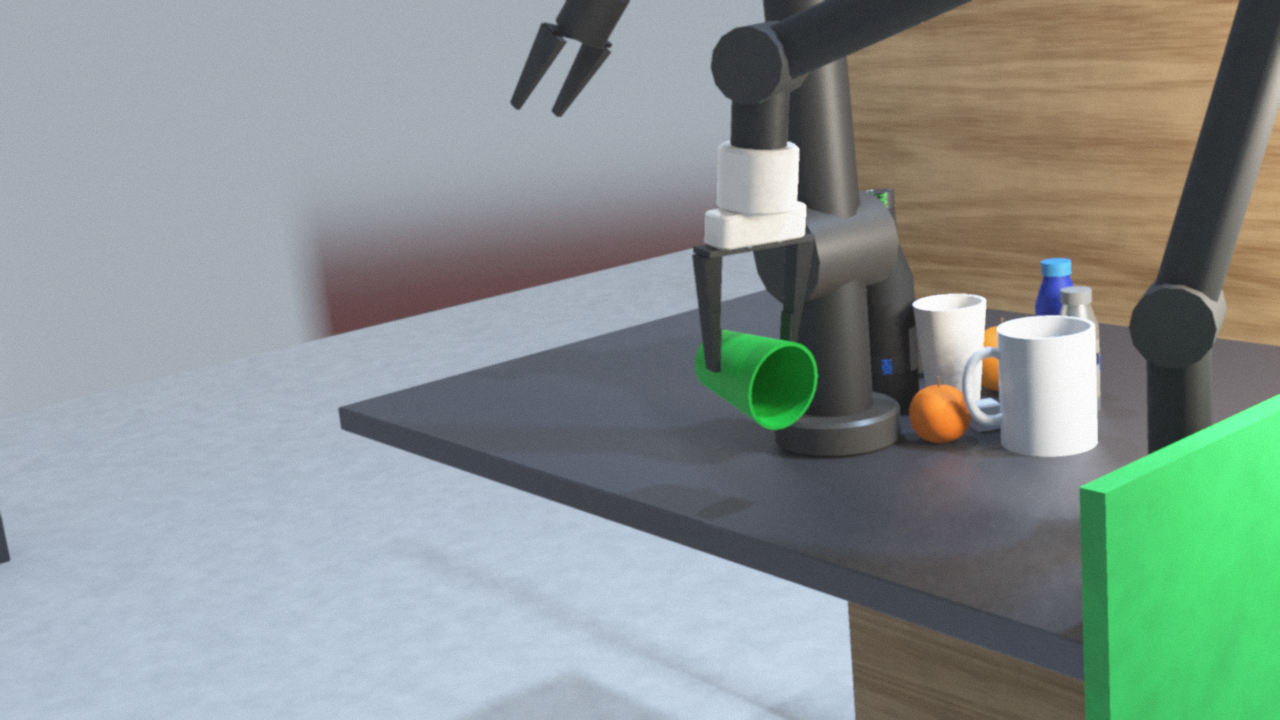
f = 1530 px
> Which is more close to camera, the cup at pixel 950,337 or the surface at 302,470?
The cup at pixel 950,337.
> Looking at this photo, is the surface at 578,683 farther from the camera than the mug at pixel 1042,385? (Y/N)
Y.
> How far do you reckon the cup at pixel 950,337 is from the mug at pixel 1042,385 in feet?
0.5 ft.
> Depth of the surface at 764,328 from the viewer in feet?
6.7 ft.
> Are the camera and the surface at 1071,178 separated by more than 5 ft? (Y/N)
Y.
> What is the depth value of the surface at 859,269 in feet?
4.8 ft.
> From the surface at 1071,178, how far is the surface at 578,683 in feet?
4.8 ft.
> The surface at 847,340 — depth in feet?
4.9 ft.
